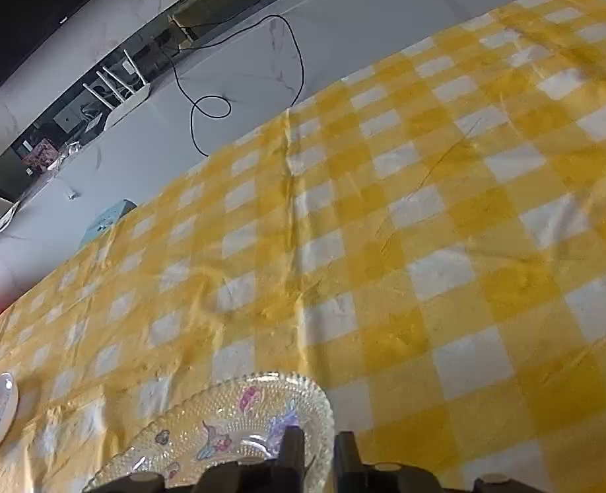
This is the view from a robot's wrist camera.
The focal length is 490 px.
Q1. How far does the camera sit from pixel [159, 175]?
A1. That's 1.591 m.

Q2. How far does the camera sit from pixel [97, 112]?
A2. That's 1.652 m.

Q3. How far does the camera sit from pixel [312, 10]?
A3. That's 1.313 m.

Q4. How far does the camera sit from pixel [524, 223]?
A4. That's 0.230 m.

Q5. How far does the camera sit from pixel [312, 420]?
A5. That's 0.150 m.

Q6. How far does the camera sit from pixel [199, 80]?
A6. That's 1.416 m.

